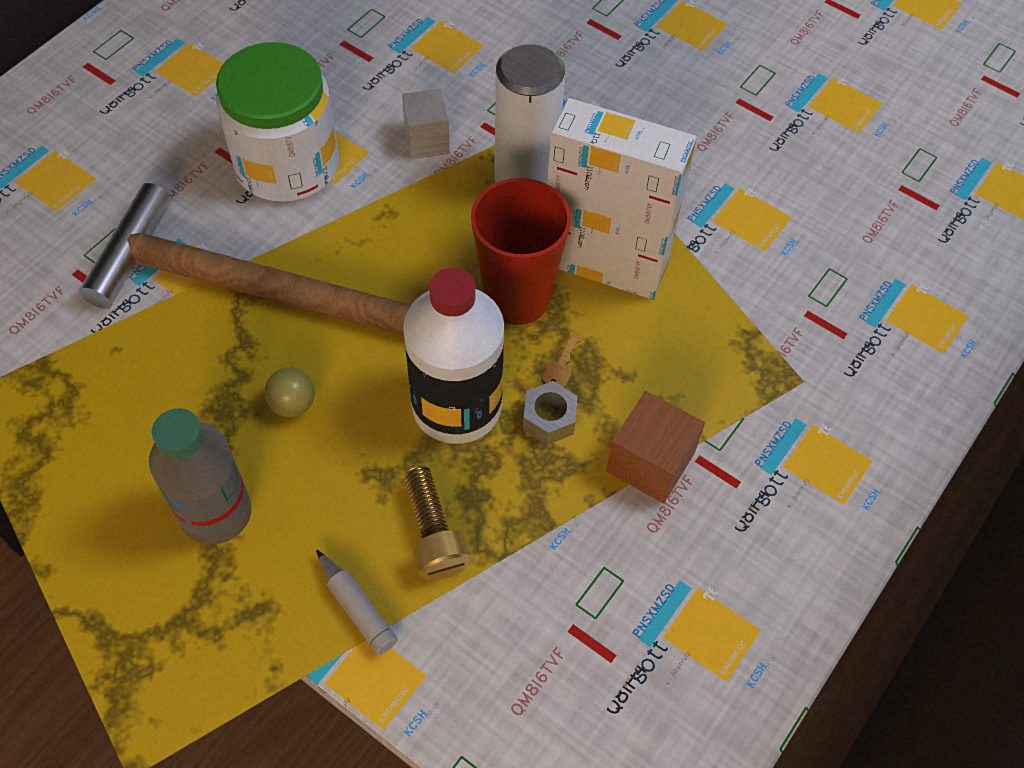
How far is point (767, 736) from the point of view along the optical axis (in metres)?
0.778

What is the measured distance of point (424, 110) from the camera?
3.259 feet

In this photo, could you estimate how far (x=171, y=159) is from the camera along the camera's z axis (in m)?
1.015

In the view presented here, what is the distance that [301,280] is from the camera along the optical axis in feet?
3.025

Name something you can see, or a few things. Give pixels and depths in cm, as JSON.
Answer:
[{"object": "can", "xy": [526, 110], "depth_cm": 89.9}, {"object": "jar", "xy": [277, 121], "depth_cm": 91.0}]

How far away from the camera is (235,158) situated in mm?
962

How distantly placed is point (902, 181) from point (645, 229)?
28.3cm

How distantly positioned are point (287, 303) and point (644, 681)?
1.310 feet

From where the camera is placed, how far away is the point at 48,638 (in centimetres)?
153.2

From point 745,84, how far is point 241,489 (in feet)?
1.932

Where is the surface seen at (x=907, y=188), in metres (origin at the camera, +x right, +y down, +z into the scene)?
(0.341, -0.169, 1.016)

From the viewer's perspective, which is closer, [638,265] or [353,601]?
[353,601]

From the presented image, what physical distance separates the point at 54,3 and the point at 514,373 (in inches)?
23.64

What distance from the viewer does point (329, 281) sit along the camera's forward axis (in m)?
0.953

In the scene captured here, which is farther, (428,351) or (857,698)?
(857,698)

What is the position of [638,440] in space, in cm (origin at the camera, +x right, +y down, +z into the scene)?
(8.9, 4.0, 83.1)

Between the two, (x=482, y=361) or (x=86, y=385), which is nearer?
(x=482, y=361)

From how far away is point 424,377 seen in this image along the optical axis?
2.655ft
